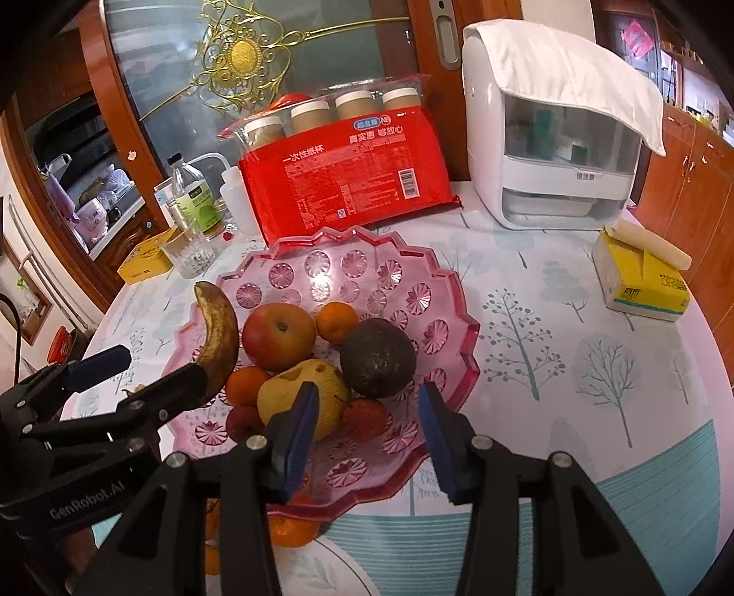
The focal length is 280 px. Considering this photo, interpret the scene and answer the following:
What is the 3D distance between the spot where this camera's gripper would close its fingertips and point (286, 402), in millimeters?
81

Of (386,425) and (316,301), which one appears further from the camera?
(316,301)

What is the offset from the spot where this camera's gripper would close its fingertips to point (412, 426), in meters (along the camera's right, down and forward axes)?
(0.028, 0.037, 0.044)

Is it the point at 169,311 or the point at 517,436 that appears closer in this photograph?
the point at 517,436

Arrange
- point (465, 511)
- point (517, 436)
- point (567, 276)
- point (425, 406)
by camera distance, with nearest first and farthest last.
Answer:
point (425, 406)
point (465, 511)
point (517, 436)
point (567, 276)

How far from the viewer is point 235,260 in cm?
42.4

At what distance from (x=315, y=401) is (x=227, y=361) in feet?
0.483

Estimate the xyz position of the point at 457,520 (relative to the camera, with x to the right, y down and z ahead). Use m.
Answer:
(0.067, 0.153, 0.161)

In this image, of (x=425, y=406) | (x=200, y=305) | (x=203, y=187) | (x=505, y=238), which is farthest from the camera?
(x=203, y=187)

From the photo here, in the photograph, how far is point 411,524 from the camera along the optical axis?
16.6cm

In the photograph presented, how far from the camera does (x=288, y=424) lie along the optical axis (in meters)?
0.088

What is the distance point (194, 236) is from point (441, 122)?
46.4 centimetres

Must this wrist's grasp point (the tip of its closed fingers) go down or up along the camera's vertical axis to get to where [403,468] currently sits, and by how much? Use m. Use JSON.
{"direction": "down", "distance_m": 0.048}

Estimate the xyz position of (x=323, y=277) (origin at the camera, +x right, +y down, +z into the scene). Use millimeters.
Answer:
(-49, -42, 303)

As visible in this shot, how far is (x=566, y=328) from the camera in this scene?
0.789ft

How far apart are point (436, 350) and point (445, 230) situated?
22.7cm

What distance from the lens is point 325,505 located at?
0.422ft

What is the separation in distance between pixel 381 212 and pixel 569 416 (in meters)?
0.331

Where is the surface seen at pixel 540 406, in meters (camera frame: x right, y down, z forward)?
(0.150, 0.079, 0.201)

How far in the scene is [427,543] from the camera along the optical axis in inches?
6.04

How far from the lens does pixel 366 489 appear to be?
0.133m

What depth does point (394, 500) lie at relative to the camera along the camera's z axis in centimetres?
18.1

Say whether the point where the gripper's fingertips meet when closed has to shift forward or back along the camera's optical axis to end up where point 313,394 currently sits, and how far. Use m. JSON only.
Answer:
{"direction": "back", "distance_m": 0.018}

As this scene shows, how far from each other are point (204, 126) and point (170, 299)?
0.374 metres

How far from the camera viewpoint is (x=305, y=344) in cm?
24.1

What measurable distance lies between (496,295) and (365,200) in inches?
8.17

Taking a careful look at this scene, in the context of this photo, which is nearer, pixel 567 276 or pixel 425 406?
pixel 425 406
